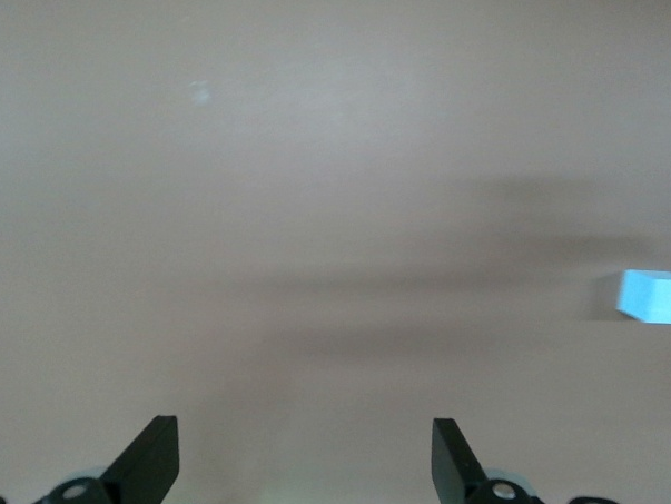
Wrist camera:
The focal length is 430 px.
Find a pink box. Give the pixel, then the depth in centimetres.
I don't see the pink box anywhere in the frame.
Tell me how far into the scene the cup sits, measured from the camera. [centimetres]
I can't spot any cup.
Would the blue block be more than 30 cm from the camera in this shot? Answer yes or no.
yes
